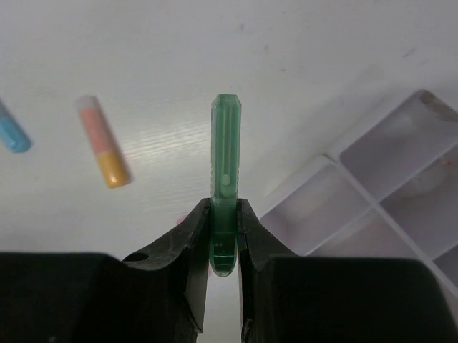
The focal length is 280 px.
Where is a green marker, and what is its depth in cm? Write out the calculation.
Position in the image: (226, 153)
Edge pixels: (223, 276), (226, 94)
Size in the image = √((226 - 223)² + (276 - 94)²) = 182 px
Physical size ≈ 8.5 cm
Depth = focal length × physical size / size in the image = 280 × 8.5 / 182 = 13.1 cm
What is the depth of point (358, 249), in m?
0.316
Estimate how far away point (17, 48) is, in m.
0.352
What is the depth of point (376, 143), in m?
0.303
